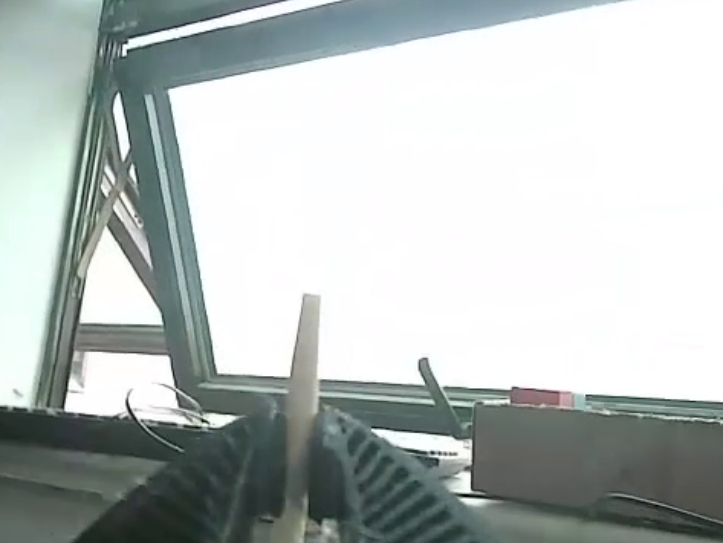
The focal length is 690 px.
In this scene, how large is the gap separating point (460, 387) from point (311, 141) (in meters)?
0.331

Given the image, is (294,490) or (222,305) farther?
(222,305)

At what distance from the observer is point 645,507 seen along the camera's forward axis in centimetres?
32.9

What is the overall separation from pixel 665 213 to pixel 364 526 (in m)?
0.647

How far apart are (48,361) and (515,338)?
51.6 centimetres

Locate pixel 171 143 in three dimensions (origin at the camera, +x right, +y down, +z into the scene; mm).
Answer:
(-244, -165, 886)

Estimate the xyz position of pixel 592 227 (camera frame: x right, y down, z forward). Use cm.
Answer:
(23.0, -4.4, 69.8)

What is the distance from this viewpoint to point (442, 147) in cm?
74.5

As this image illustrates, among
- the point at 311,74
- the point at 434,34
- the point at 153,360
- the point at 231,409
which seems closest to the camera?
the point at 434,34

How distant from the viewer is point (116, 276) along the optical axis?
112.7 cm

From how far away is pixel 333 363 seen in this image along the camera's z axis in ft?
2.768

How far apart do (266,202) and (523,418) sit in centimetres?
54.8

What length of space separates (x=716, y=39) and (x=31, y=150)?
69.1 cm

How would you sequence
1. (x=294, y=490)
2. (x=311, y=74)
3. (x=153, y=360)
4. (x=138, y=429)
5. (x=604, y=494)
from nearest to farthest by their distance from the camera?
(x=294, y=490), (x=604, y=494), (x=138, y=429), (x=311, y=74), (x=153, y=360)

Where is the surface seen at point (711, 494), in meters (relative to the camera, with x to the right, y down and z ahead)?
(0.158, 0.101, 0.316)

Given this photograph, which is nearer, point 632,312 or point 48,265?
point 632,312

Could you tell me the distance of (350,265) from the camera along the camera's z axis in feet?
2.672

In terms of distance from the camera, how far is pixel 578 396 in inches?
17.01

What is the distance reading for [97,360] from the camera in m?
1.184

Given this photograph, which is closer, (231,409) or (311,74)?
(311,74)

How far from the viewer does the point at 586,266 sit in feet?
2.315

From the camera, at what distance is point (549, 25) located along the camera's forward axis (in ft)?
2.224

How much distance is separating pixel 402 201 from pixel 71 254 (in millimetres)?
392
